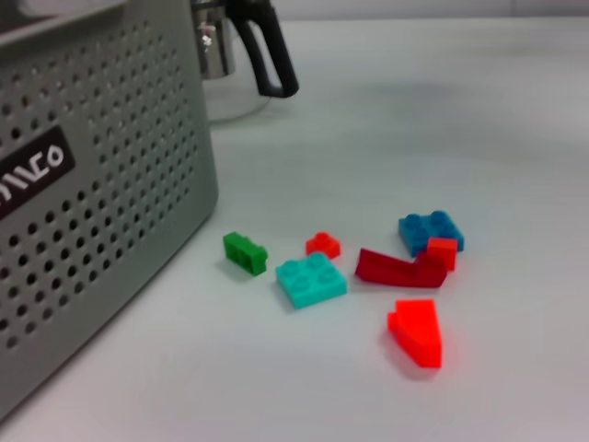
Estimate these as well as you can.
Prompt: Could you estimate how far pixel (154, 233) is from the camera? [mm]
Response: About 326 millimeters.

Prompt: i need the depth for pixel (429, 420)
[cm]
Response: 23.8 centimeters.

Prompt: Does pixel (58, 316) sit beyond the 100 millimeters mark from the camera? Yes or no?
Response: Yes

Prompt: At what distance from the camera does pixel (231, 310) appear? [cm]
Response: About 31.3 centimeters.

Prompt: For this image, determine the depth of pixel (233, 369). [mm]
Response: Somewhere near 274 millimeters.

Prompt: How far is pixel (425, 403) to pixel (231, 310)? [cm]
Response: My estimate is 11.8 centimeters.

